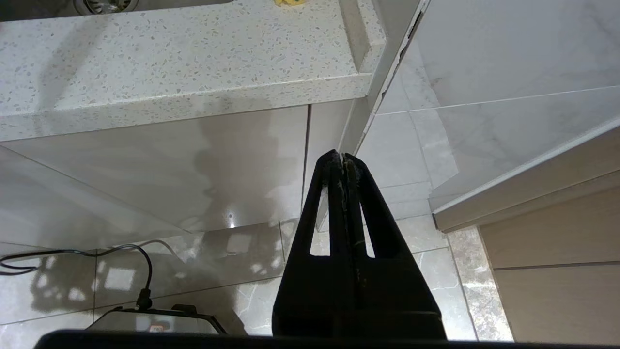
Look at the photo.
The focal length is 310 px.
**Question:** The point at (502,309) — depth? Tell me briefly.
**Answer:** Depth: 0.878m.

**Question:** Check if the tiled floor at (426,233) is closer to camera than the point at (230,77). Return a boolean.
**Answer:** False

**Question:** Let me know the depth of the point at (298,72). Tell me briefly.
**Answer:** About 0.275m.

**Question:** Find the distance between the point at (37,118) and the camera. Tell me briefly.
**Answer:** 0.261m or so.

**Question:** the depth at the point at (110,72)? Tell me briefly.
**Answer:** Depth: 0.270m.

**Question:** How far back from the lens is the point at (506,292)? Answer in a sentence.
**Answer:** The camera is 0.862m from the point at (506,292).

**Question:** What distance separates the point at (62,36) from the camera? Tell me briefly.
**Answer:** Depth: 0.277m.

